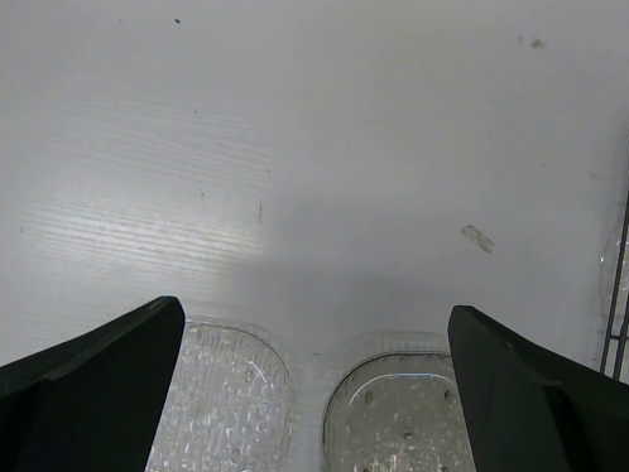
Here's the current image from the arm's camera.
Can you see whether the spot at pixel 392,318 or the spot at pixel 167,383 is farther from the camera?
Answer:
the spot at pixel 392,318
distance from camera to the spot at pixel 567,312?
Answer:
39.9 cm
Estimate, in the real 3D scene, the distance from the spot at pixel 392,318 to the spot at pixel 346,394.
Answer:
6.9 cm
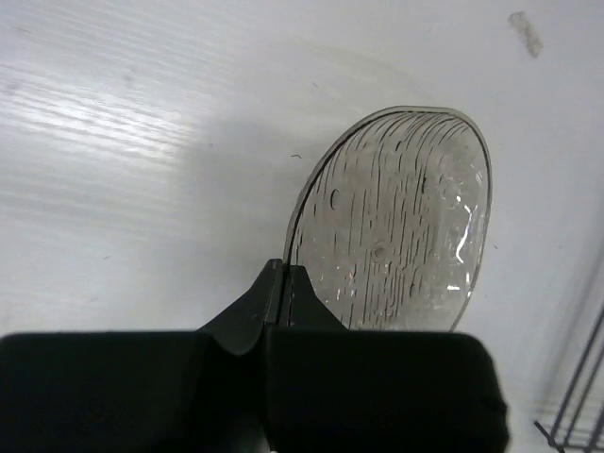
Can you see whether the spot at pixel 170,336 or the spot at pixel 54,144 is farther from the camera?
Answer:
the spot at pixel 54,144
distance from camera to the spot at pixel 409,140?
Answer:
17.3 cm
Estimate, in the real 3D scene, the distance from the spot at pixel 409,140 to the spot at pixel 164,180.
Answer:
12.1 cm
